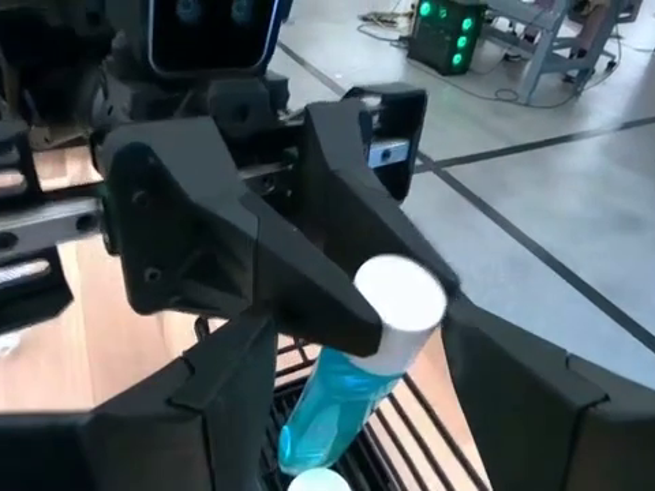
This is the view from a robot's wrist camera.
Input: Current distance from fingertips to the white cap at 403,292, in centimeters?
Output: Around 1.2 centimeters.
